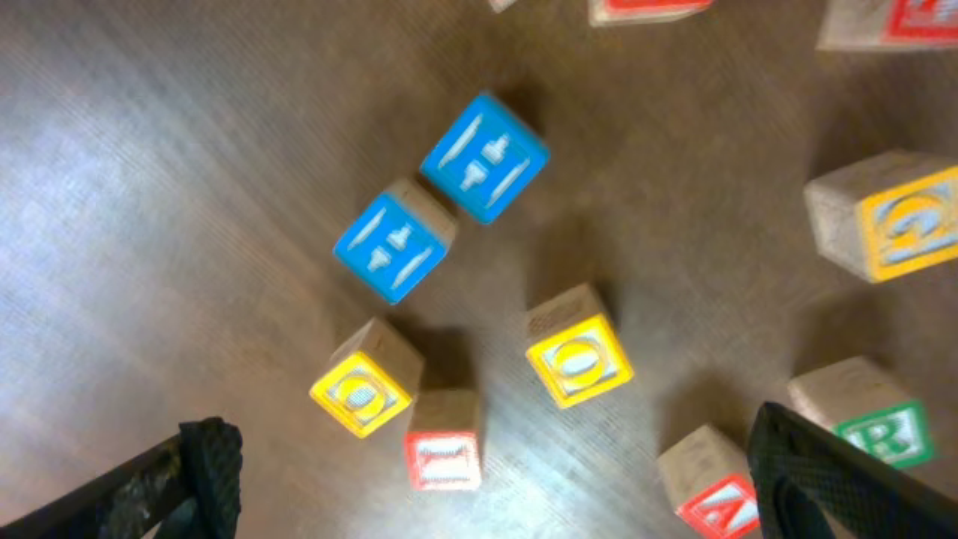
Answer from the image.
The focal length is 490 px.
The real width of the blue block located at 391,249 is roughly 29 millimeters.
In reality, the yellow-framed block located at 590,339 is 31 millimeters wide.
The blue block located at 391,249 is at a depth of 169 millimeters.
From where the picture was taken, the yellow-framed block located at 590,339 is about 177 millimeters away.
